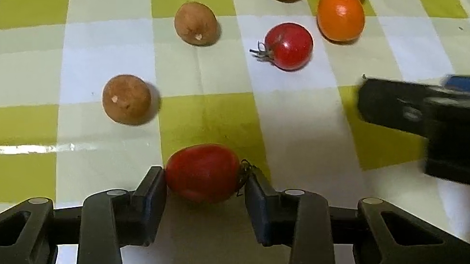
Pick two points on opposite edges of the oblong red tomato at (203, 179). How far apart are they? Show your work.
Actual size ≈ 2.4 cm
Edge pixels: (203, 144), (203, 202)
Apparent size = 202 - 144 = 58 px
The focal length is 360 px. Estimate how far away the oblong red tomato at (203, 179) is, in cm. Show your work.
Depth = focal length * actual size / apparent size = 360 * 2.4 / 58 = 14.9 cm
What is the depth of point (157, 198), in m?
0.12
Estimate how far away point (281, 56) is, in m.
0.20
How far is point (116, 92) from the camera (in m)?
0.17
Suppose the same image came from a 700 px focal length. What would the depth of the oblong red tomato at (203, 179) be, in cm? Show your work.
Depth = focal length * actual size / apparent size = 700 * 2.4 / 58 = 29.0 cm
